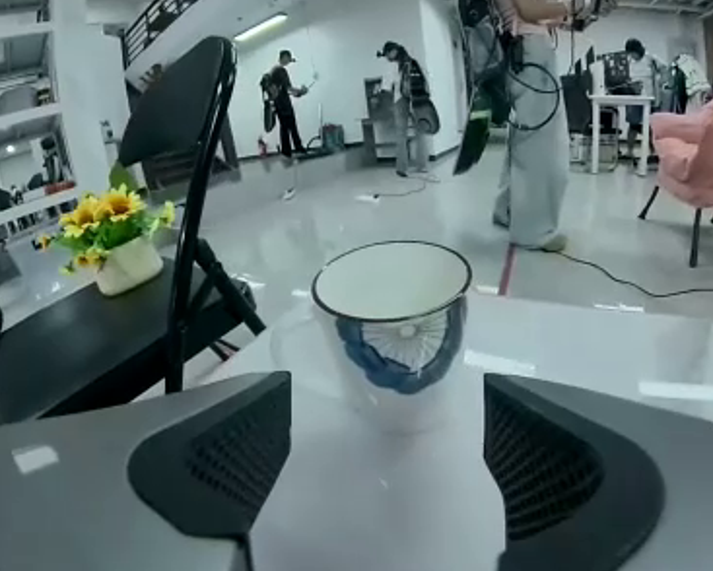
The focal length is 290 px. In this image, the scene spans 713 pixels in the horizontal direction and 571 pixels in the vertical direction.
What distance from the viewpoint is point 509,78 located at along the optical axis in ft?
2.838

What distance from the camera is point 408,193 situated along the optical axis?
2.398m

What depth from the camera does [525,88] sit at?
33.63 inches

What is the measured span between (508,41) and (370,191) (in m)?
1.889

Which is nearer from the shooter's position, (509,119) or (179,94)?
(179,94)

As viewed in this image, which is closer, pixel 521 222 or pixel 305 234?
pixel 521 222

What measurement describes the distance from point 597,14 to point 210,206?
9.234 feet

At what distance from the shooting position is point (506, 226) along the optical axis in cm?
146.8

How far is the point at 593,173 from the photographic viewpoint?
6.971 feet

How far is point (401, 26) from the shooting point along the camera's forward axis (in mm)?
2952

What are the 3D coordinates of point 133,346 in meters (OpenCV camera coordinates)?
(-0.276, 0.085, 0.327)

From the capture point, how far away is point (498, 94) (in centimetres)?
92.0

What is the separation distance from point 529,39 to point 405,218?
4.069 ft

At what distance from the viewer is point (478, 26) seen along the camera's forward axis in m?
0.779

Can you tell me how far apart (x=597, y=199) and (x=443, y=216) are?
1.136 metres

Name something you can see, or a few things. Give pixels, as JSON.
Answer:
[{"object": "mug", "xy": [391, 309]}]

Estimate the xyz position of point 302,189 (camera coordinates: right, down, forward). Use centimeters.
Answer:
(-62.0, -105.1, 312.5)

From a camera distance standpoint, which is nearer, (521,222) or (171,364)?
(171,364)
